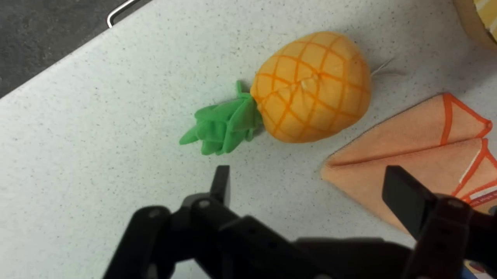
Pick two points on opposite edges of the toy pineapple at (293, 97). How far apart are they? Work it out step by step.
Real span ≈ 16.2 cm
Edge pixels: (202, 143), (365, 62)
Span in the image = √((365 - 202)² + (143 - 62)²) = 182 px
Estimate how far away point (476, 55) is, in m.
0.277
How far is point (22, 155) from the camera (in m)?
0.289
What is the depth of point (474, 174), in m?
0.296
